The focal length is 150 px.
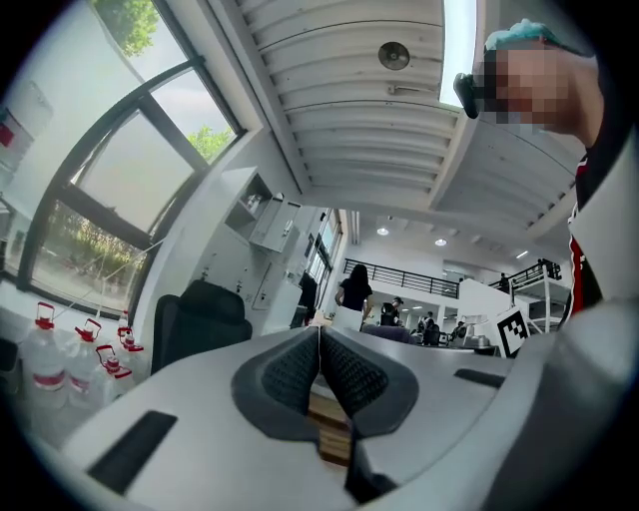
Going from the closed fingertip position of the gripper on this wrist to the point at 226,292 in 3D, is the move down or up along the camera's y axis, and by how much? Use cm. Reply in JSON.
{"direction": "down", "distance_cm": 17.3}

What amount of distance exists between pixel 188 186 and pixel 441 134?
8.303ft

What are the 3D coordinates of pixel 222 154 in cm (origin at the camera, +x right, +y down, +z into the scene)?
(-99.8, -101.9, 121.9)

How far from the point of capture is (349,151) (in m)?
1.720

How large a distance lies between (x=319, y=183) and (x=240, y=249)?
6.296ft

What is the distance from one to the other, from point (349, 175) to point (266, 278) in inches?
72.64

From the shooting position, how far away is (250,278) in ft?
3.661

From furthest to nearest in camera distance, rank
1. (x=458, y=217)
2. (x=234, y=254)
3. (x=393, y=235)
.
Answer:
1. (x=393, y=235)
2. (x=458, y=217)
3. (x=234, y=254)

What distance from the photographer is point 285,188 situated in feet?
6.667

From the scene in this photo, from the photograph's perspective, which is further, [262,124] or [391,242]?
[391,242]

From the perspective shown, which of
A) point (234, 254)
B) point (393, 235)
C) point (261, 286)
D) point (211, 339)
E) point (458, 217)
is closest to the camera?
point (211, 339)

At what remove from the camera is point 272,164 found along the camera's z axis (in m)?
1.657

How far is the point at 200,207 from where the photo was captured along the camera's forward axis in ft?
3.009

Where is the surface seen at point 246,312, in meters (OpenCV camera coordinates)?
(-0.608, 0.485, 1.127)

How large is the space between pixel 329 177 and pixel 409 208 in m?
1.284

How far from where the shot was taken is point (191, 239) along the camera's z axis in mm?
791

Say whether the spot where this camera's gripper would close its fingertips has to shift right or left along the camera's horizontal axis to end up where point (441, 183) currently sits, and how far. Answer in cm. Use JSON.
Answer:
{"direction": "right", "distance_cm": 142.2}

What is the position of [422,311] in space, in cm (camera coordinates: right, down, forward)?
(488.1, 276.3, 615.4)

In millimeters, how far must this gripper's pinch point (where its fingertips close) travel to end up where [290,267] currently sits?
1633

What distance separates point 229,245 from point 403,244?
684.2 centimetres

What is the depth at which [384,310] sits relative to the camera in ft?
6.960

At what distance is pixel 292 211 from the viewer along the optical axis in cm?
115.6

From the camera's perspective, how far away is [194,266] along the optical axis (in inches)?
26.90

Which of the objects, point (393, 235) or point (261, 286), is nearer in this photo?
point (261, 286)

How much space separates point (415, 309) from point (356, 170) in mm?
7026

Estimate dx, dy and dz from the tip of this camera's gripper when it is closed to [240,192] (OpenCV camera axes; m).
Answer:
(-0.517, -0.448, 0.749)
